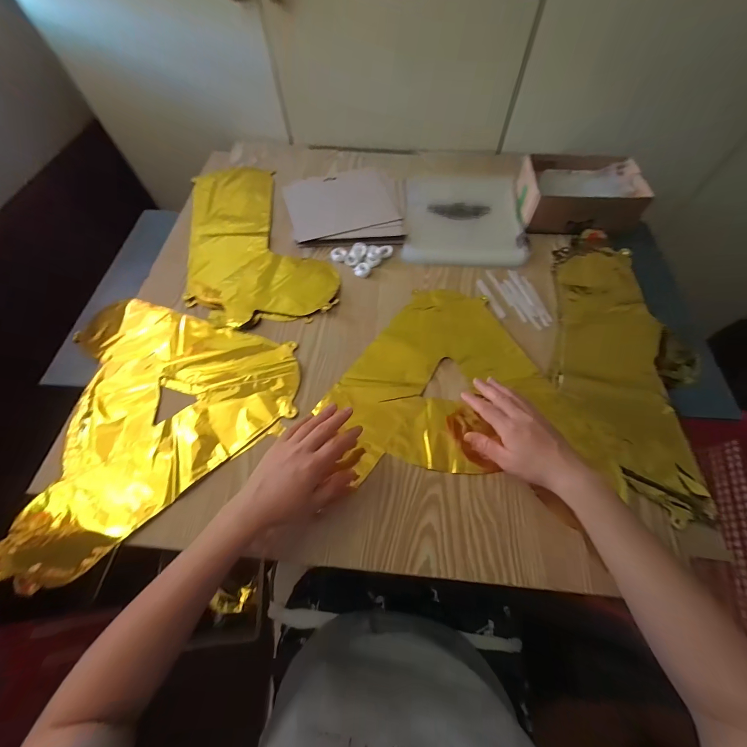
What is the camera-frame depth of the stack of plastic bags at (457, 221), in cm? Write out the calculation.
Opposite edges: (401, 250), (528, 250)
Actual size parallel to the image plane ≈ 24.0 cm
Apparent size = 528 − 401 = 127 px
Focal length ≈ 320 px
Depth = focal length × actual size / apparent size = 320 × 24.0 / 127 = 60.5 cm
